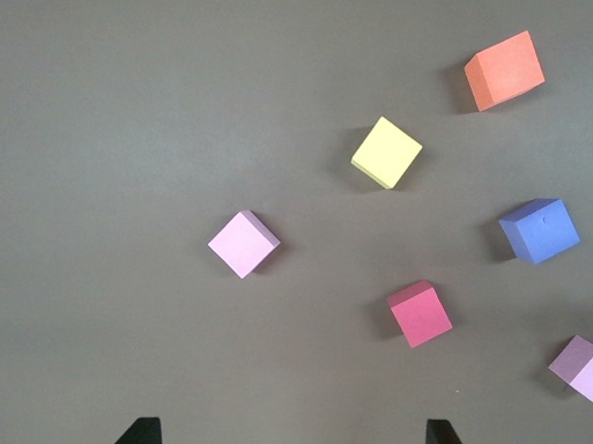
**Question:** To widen the gap between the yellow block at (388, 149) and the orange block at (504, 71) by moving only the orange block at (504, 71), should it be shoved right or left in the image?
**Answer:** Right

**Question:** For someone looking through this camera's viewfinder, is the orange block at (504, 71) on their left or right?
**Answer:** Right

**Question:** Swiping on a touchscreen showing this image from the yellow block at (388, 149) straight over to the pink block at (244, 242), would the swipe go left or right?
**Answer:** Left

**Question:** Sweeping the purple block at (584, 365) closer to the pink block at (244, 242): fingers go on which side of the purple block at (584, 365), left or right, in the camera view?
**Answer:** Right

**Question:** With 12 o'clock as straight ahead, which is closer to the direction of the purple block at (584, 365) for a viewer at the camera looking where it looks: 3 o'clock or 9 o'clock?
**Answer:** 3 o'clock

